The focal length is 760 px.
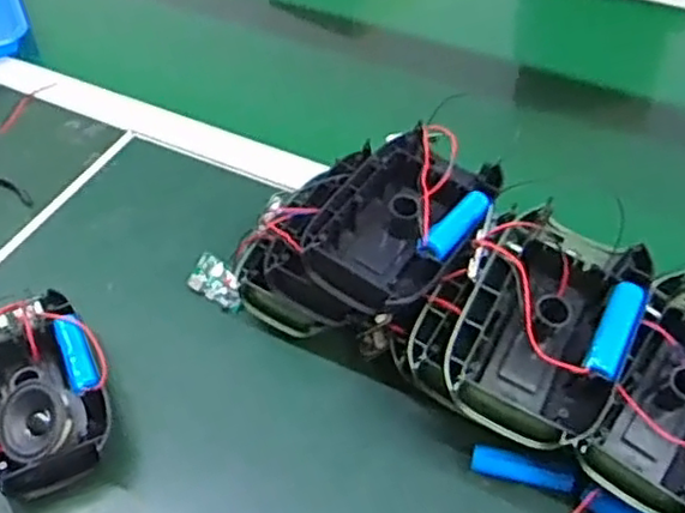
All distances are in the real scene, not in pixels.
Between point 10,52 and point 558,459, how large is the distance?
0.735m

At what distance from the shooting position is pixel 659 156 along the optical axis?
0.845 meters

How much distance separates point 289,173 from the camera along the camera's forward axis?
0.710 metres

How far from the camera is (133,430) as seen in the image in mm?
553

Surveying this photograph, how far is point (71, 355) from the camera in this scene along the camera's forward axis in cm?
54.2

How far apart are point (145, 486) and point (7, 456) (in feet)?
0.312

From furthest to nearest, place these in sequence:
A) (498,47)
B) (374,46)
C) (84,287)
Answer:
(498,47), (374,46), (84,287)

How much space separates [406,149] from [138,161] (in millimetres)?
303

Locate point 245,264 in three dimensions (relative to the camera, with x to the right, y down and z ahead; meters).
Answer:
(-0.078, 0.007, 0.601)

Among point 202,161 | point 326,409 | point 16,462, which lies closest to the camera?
point 16,462

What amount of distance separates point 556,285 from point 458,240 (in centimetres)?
7.0

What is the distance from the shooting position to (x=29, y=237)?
2.228 ft

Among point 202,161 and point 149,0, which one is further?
point 149,0

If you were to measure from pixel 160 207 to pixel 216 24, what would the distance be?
1.046 feet

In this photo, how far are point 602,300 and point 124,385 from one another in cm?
35.1

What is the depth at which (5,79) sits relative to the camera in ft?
2.748

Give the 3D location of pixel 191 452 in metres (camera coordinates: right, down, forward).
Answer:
(-0.111, 0.144, 0.546)

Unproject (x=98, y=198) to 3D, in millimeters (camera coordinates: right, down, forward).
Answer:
(-232, -54, 720)

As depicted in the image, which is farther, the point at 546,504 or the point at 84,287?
the point at 84,287

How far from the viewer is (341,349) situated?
1.907 feet

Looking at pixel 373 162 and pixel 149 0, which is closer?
pixel 373 162

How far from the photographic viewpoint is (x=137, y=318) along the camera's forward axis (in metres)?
0.608

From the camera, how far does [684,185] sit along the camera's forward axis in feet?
2.808
